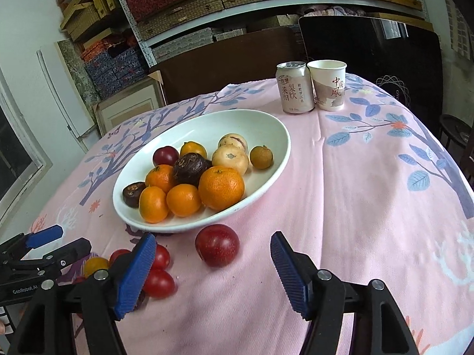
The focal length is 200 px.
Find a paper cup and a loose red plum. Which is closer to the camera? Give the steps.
Paper cup: pixel (329, 86), depth ≈ 26.7 cm
Loose red plum: pixel (218, 245), depth ≈ 15.6 cm
Compare the depths: 15.6 < 26.7
Closer: loose red plum
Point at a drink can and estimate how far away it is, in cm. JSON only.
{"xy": [294, 91], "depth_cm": 30.0}
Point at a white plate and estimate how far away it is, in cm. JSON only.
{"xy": [245, 124], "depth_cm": 31.5}
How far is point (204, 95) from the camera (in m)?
0.541
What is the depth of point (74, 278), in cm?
21.1
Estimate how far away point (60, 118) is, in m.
1.087
